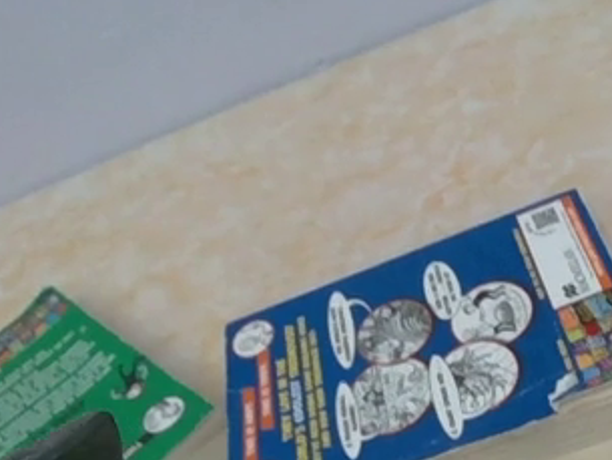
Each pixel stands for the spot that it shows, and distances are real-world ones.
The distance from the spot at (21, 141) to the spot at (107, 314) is 18.5 cm.
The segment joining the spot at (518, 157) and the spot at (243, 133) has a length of 21.6 cm.
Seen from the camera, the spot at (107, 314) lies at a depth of 56.0 cm.
